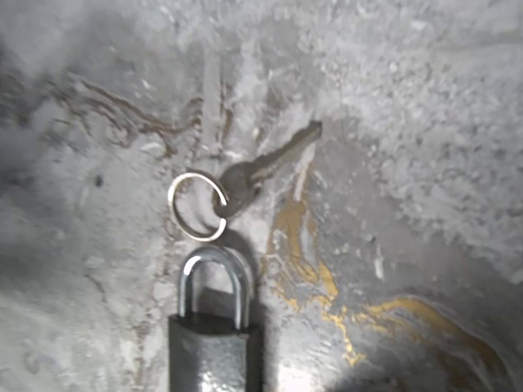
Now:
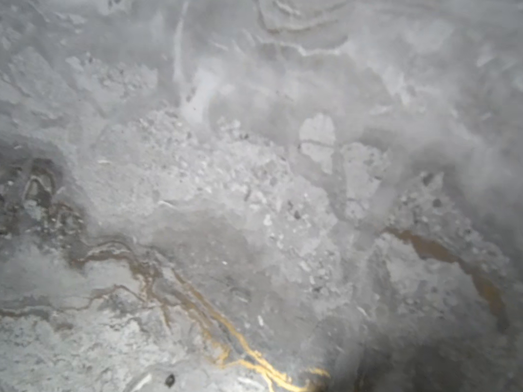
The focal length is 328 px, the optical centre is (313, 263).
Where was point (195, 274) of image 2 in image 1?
[96, 73]
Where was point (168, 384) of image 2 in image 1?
[98, 186]
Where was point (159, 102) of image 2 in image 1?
out of view
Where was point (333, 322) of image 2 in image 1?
[193, 47]
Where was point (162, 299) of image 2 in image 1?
[80, 112]
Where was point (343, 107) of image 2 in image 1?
out of view
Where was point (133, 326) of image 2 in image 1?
[68, 149]
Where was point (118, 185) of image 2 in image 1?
[35, 32]
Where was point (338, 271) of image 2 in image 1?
out of view
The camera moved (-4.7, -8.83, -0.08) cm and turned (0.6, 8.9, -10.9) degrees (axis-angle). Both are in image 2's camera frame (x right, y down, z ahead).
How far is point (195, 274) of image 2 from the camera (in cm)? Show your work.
In image 1: (96, 73)
Lens distortion: small, but non-square pixels can throw off triangulation
Depth by eye ~ 11.5 cm
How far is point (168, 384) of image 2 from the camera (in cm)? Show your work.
In image 1: (98, 186)
Lens distortion: small, but non-square pixels can throw off triangulation
Depth by eye ~ 12.0 cm
